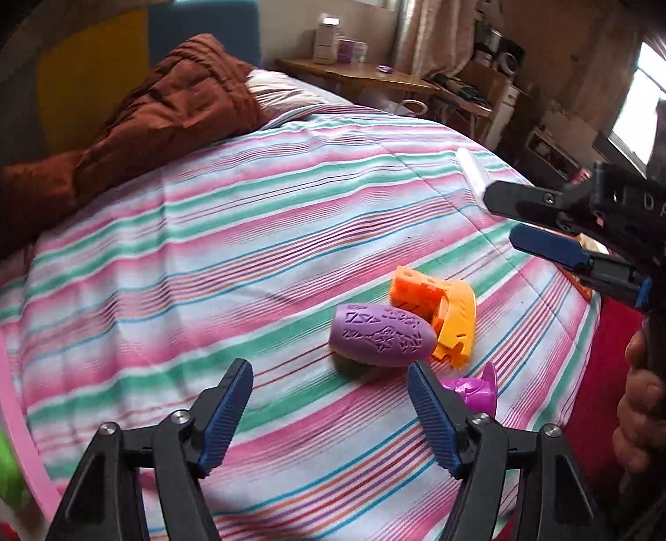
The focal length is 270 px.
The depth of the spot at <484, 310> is 22.3 cm.
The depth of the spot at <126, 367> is 14.1 cm.
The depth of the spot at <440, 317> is 18.6 cm.
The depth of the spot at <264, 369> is 16.7 cm.
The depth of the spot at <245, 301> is 19.8 cm.
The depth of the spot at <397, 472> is 12.9 cm.
